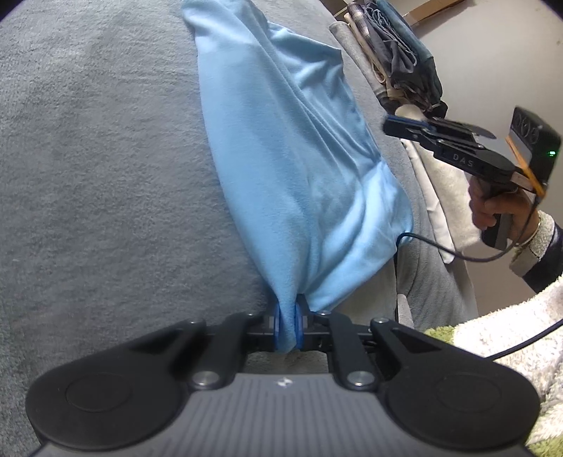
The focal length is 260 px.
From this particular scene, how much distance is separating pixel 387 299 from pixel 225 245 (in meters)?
0.190

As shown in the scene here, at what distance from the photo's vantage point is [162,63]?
5.13 inches

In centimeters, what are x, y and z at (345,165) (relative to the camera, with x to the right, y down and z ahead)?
(5.8, -7.3, 24.0)

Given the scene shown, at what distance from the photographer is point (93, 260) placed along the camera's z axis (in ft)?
0.288

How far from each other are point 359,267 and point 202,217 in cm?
12.2

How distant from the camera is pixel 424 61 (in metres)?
0.353

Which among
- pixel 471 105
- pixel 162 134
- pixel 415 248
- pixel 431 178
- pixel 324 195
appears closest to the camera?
pixel 162 134

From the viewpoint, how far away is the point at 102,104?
98mm

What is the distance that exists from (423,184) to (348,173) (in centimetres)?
27.4

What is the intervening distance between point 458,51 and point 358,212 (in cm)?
170.5

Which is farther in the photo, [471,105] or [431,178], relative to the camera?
[471,105]

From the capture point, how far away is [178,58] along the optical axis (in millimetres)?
141

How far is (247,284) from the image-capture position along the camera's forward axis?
0.145 m

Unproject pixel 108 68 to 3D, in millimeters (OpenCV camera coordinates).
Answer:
(-101, -100, 101)

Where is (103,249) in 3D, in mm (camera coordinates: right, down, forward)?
(-76, 3, 92)

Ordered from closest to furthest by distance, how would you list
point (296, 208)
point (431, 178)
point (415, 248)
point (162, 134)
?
point (162, 134) < point (296, 208) < point (415, 248) < point (431, 178)

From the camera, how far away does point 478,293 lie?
165.6cm

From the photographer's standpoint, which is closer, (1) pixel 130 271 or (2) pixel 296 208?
(1) pixel 130 271

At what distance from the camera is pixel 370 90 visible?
1.355 feet

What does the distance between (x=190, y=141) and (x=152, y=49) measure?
80 mm

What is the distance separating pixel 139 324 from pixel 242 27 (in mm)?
221

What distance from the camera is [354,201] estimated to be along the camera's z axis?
0.729 ft

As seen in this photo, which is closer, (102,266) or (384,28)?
(102,266)
